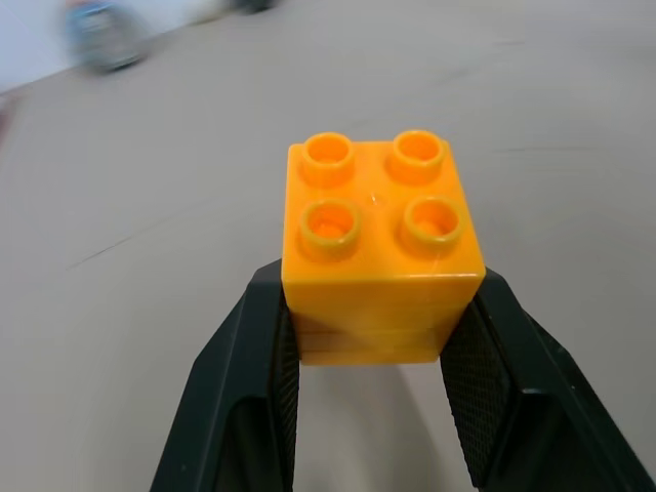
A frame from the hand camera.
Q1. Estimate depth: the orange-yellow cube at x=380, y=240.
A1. About 7.0 cm.

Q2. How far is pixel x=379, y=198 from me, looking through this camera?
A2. About 7.5 cm.

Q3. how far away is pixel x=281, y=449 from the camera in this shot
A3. About 6.3 cm.

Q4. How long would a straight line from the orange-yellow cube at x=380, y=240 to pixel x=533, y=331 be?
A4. About 2.8 cm.

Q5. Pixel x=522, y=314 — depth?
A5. About 6.8 cm.

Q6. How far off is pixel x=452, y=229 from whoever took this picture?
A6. About 6.9 cm.

